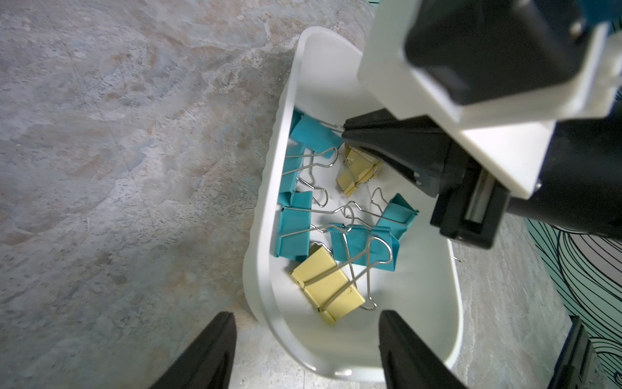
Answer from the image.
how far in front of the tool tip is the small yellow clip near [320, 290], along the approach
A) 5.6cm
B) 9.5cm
A) 5.6cm

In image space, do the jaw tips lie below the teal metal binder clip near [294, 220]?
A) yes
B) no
A) yes

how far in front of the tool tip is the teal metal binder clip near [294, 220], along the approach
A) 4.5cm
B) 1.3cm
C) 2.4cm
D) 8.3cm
D) 8.3cm

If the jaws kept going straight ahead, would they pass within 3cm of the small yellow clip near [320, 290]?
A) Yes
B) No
B) No

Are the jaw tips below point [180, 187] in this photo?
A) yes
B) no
A) yes

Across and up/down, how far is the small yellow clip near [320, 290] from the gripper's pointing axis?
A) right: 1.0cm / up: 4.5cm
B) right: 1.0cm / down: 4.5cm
B) right: 1.0cm / down: 4.5cm

